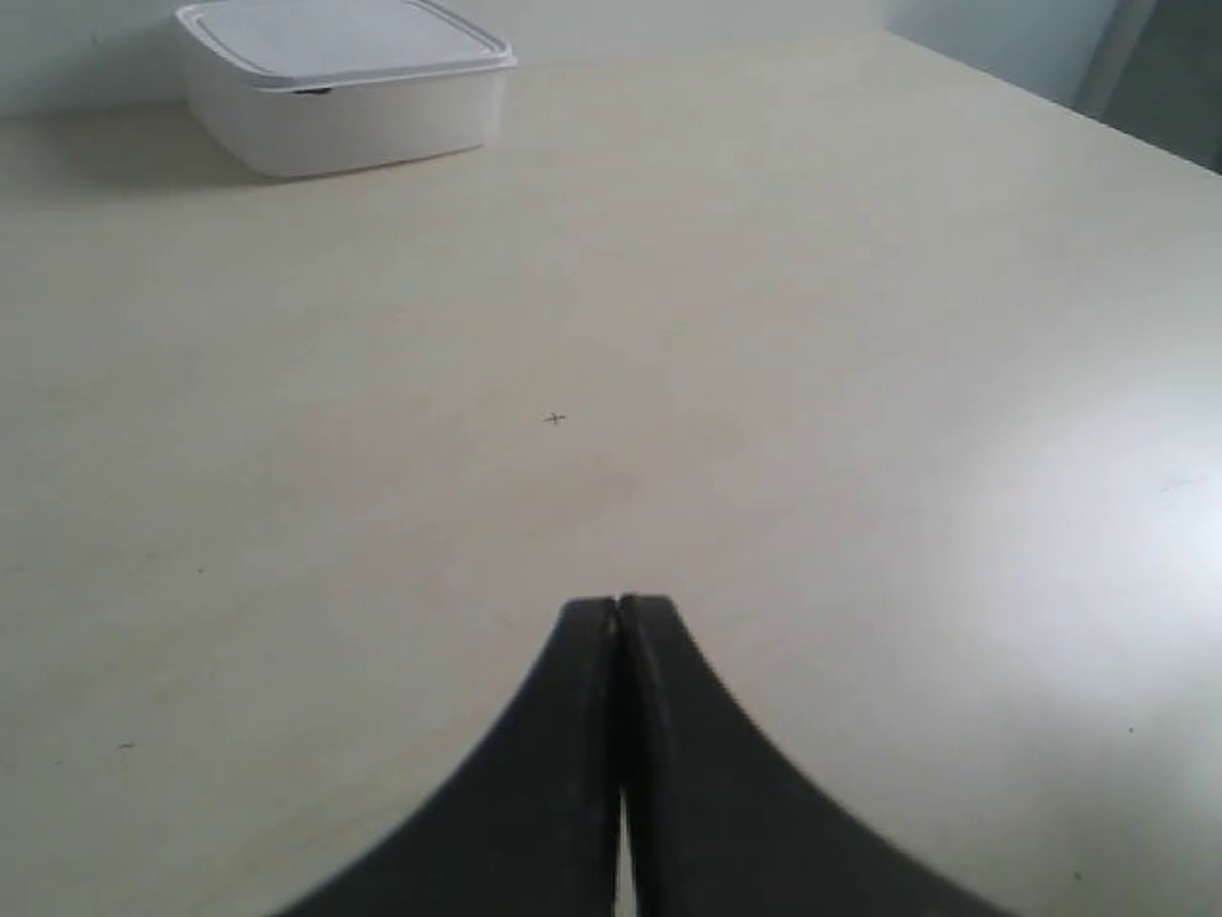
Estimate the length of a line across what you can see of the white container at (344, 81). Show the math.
Physical span ≈ 19.0 cm
Edge pixels: (188, 88), (503, 88)
Span in the image = 503 - 188 = 315 px
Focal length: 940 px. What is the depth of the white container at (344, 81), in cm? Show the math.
Distance from the camera = focal length · physical span / span in the image = 940 · 19.0 / 315 = 56.7 cm
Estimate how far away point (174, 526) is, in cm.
34.0
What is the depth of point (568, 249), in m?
0.55
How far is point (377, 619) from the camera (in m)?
0.32
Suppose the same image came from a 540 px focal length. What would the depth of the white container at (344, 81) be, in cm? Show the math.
Distance from the camera = focal length · physical span / span in the image = 540 · 19.0 / 315 = 32.6 cm
